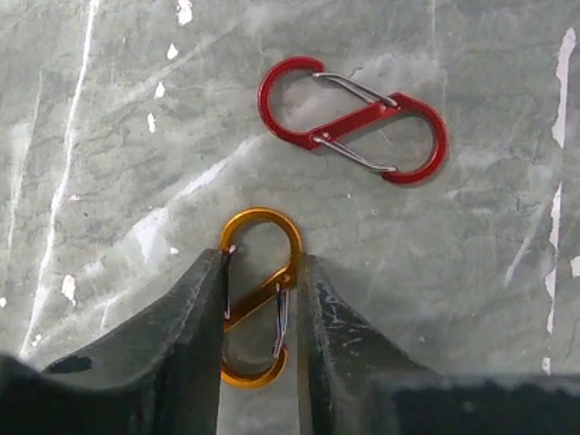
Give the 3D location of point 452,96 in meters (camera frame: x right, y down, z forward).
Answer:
(0.043, -0.032, 0.146)

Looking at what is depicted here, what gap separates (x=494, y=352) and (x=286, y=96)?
9.3 centimetres

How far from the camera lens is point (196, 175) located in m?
0.15

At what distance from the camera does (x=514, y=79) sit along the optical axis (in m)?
0.14

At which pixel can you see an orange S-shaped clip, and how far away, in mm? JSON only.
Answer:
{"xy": [259, 230], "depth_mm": 153}

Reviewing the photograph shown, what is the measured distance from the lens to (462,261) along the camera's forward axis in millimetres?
153

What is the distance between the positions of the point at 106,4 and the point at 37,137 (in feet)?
0.13

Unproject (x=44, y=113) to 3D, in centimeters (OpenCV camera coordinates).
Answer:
(-6.7, -2.8, 14.8)

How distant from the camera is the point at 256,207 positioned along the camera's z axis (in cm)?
15.1

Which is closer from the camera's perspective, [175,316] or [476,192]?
[175,316]

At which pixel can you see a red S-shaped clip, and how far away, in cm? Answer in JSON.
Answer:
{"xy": [351, 120], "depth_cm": 14.4}

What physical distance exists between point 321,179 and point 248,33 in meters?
0.04

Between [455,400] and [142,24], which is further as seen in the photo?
[142,24]

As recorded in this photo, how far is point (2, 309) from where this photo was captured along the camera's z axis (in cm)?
15.7

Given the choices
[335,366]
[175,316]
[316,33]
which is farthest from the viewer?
[316,33]

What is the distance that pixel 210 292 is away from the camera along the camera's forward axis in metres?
0.12

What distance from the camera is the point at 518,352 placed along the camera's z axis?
0.517ft

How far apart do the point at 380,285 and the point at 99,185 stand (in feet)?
0.27

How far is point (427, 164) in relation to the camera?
0.15 m
